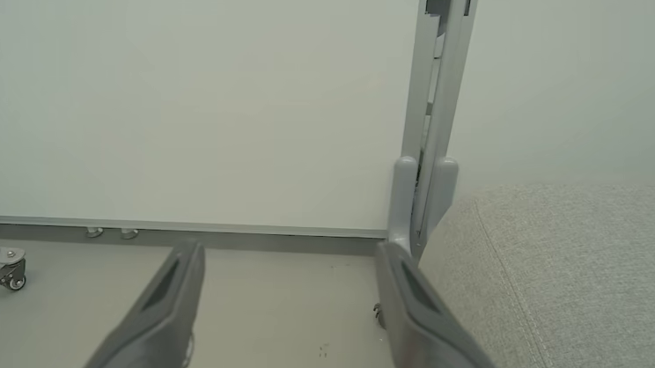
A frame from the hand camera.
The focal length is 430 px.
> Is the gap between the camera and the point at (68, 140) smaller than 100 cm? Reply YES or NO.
YES
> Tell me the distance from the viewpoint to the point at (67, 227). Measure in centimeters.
98.6 cm, roughly.
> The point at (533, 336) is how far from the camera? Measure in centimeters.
It's roughly 31.9 cm from the lens.
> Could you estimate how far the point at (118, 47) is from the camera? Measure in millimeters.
Its depth is about 708 mm.
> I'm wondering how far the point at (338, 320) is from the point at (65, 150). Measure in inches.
Around 24.3 in.
